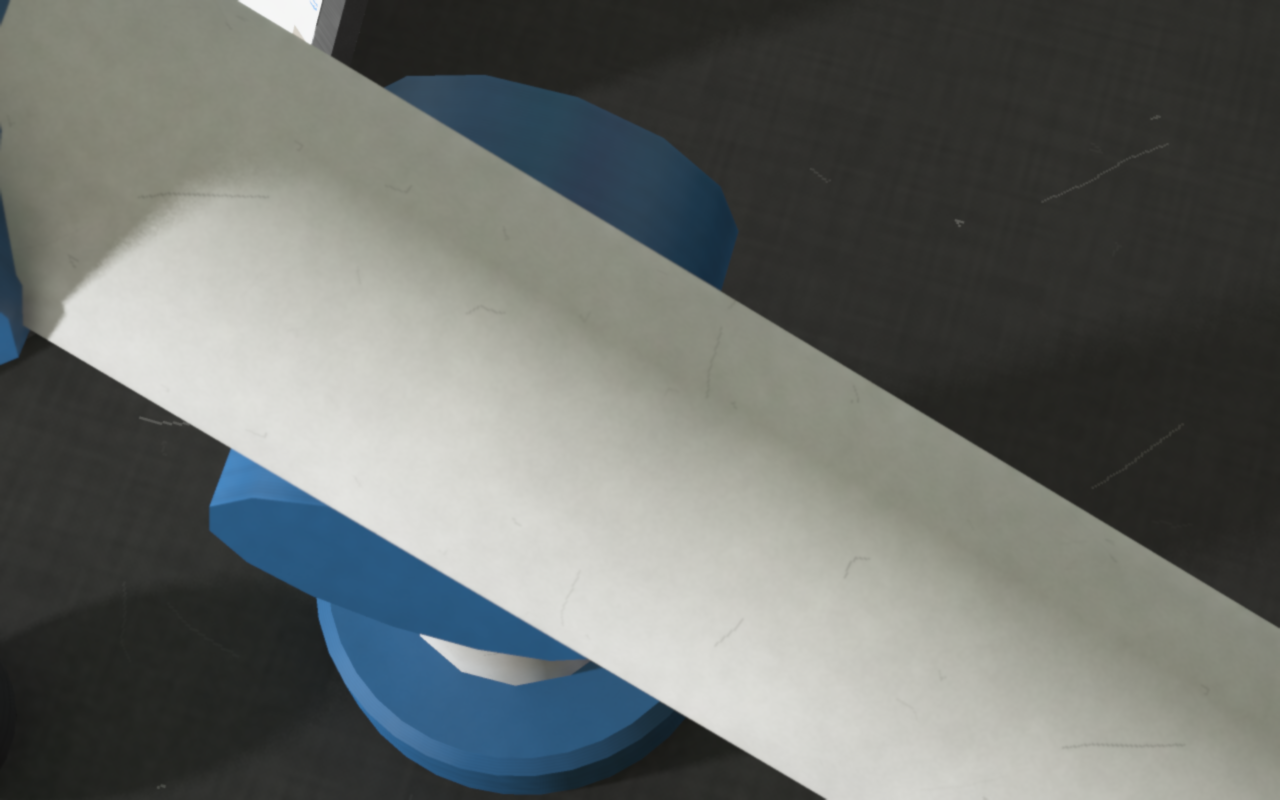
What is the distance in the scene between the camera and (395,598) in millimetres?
438

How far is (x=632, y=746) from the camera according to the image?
558mm

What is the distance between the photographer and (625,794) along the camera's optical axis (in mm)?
581

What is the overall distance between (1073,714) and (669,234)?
0.136m

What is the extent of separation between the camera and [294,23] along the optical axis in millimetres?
607

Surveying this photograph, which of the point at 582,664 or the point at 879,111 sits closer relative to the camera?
the point at 582,664

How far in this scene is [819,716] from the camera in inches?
13.35

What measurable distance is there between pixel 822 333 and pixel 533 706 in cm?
15.1

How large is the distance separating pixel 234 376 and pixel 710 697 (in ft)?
0.307

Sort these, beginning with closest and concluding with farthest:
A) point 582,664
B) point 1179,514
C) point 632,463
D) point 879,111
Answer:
point 632,463
point 582,664
point 1179,514
point 879,111

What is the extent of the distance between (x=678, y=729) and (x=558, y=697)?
47 millimetres

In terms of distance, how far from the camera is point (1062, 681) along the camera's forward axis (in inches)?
13.19

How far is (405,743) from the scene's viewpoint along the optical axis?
1.825 feet

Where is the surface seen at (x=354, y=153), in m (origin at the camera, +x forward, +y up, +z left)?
(0.334, 0.039, 0.046)

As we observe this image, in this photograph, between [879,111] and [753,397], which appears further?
[879,111]

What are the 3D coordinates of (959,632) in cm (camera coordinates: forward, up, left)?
(33.3, -3.7, -5.1)

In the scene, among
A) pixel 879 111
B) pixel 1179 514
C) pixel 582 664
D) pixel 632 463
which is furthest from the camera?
pixel 879 111

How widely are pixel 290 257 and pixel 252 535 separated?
0.361 ft

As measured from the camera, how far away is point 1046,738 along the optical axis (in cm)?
33.5

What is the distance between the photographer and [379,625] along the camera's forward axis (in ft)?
1.847

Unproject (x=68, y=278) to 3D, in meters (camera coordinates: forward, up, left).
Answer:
(0.332, 0.019, 0.091)

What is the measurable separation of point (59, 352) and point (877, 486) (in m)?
0.364
